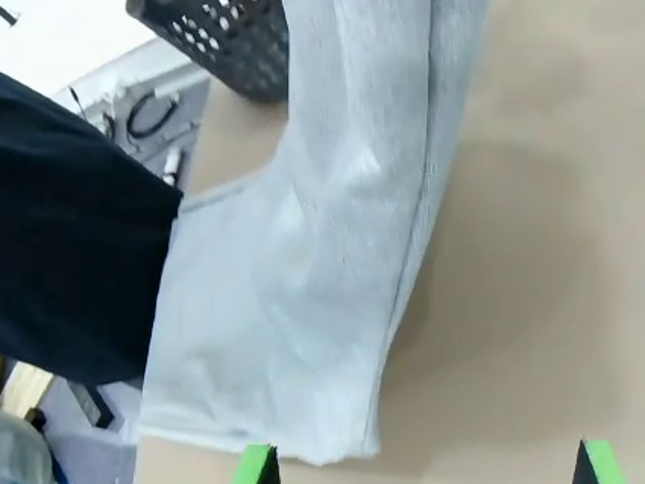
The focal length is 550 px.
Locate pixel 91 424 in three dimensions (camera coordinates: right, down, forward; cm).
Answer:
(-81.1, 62.6, 172.6)

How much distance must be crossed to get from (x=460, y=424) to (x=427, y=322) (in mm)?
91

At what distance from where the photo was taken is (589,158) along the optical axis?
0.438 metres

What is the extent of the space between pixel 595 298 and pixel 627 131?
16.1 cm

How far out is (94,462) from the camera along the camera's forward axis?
5.604 ft

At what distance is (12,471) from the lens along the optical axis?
1625mm

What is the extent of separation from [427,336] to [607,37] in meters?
0.354

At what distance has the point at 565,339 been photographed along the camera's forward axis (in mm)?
387

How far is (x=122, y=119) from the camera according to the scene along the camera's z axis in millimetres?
2336

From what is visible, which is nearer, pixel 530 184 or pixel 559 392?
pixel 559 392

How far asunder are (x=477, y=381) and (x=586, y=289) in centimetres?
11.4

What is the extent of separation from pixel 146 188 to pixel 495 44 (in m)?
0.451

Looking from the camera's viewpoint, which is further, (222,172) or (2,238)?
(222,172)

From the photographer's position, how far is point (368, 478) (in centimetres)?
41.2

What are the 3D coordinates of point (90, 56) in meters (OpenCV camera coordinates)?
(-0.485, -0.393, 1.037)

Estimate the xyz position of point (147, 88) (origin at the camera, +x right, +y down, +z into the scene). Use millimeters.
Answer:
(-788, -700, 2337)

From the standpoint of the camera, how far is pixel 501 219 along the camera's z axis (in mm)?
455

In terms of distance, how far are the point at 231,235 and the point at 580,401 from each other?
1.286 ft

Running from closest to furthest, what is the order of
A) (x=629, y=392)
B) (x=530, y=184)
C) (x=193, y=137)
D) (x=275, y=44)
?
(x=629, y=392), (x=530, y=184), (x=275, y=44), (x=193, y=137)

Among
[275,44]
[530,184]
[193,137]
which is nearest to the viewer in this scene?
[530,184]

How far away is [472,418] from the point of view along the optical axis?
0.395m

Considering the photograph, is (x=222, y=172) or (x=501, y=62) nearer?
(x=501, y=62)

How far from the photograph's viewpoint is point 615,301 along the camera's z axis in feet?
1.243
